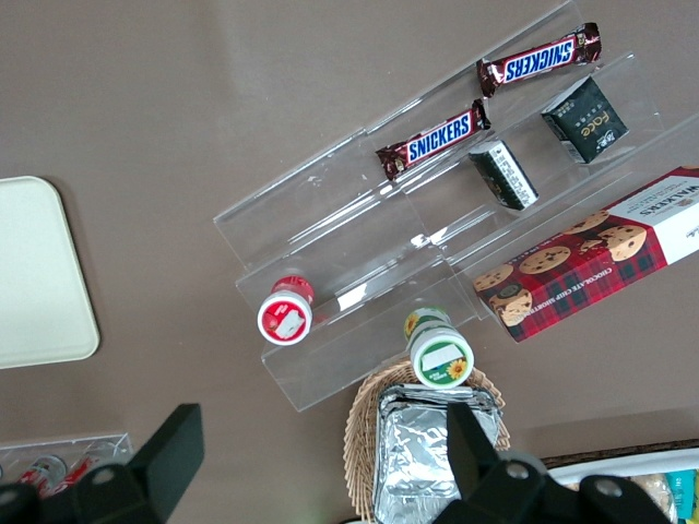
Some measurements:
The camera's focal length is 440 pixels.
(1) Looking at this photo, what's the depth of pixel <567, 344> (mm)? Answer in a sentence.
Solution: It's roughly 608 millimeters from the lens.
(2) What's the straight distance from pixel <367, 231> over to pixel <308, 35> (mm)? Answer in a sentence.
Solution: I'd say 245 millimeters.
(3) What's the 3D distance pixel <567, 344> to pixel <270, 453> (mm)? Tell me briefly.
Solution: 458 millimeters
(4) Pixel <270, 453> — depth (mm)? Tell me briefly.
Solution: 649 millimeters from the camera.
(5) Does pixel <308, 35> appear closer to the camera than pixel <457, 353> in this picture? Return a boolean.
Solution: false
